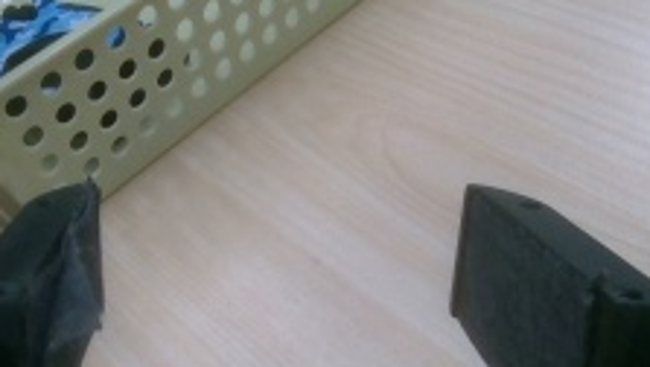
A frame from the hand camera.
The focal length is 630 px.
> Can you tell how far the spot at (403, 155) is from the camera in millimetres? Just the number.
270
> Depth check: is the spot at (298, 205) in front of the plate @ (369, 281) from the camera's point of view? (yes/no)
no plate visible
